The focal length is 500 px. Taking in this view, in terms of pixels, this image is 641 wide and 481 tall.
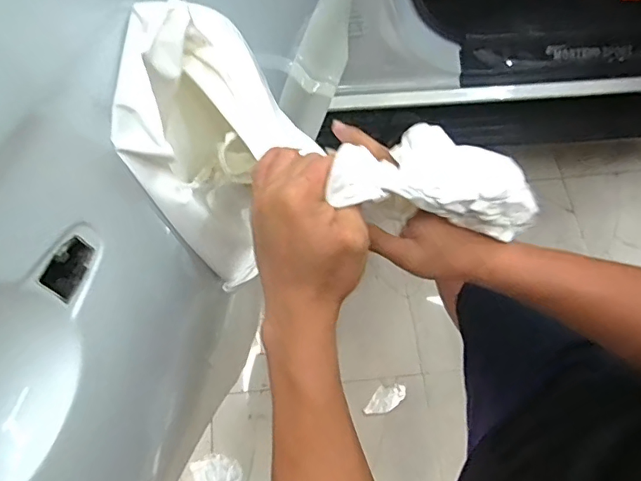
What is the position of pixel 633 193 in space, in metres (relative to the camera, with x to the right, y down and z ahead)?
(1.084, -0.161, 1.717)

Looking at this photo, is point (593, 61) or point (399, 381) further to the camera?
point (399, 381)

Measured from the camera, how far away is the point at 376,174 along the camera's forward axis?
1.171ft

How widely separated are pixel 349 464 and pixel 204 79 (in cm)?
29.5

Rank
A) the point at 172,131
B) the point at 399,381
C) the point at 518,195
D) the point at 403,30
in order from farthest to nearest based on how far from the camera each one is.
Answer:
1. the point at 399,381
2. the point at 403,30
3. the point at 518,195
4. the point at 172,131

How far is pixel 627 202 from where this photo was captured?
5.574 feet

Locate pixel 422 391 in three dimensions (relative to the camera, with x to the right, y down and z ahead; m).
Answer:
(0.290, 0.427, 1.405)

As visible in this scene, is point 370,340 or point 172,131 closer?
point 172,131

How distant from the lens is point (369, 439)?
1.349 m

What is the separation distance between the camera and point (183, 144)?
0.412 meters

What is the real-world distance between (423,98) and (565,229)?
80.8cm

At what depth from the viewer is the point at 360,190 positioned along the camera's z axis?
13.00 inches

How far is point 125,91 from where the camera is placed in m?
0.332

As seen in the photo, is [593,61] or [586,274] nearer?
[586,274]

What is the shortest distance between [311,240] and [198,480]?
48.12 inches

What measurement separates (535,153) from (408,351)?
868 millimetres

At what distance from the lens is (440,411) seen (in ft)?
4.555

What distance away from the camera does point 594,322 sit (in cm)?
43.3

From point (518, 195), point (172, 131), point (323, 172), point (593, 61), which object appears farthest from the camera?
point (593, 61)

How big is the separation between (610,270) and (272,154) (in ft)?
0.991

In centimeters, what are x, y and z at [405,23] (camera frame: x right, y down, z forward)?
(18.9, -48.1, 109.9)

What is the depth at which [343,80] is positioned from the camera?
3.617ft

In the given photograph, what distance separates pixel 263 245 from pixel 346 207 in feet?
0.215
